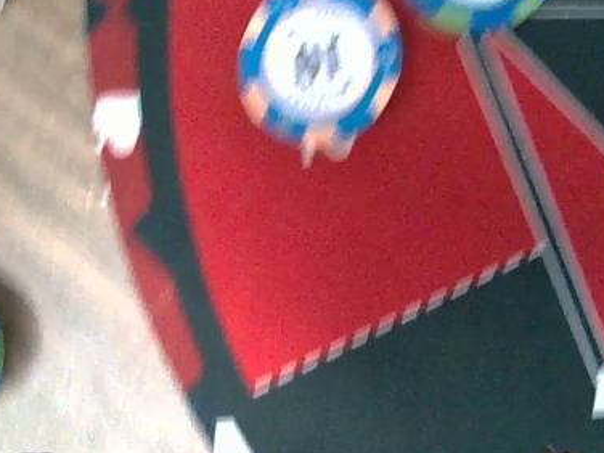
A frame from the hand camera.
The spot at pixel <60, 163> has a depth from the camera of 17.3 cm.
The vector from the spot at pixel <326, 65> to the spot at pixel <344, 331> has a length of 7.0 cm.
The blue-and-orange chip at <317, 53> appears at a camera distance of 16.0 cm.
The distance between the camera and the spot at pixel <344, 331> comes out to 17.1 cm.
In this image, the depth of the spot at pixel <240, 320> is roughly 17.1 cm.
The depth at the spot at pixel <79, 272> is 17.4 cm.
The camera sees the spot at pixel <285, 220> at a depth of 17.1 cm.
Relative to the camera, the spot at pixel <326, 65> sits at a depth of 16.0 cm.
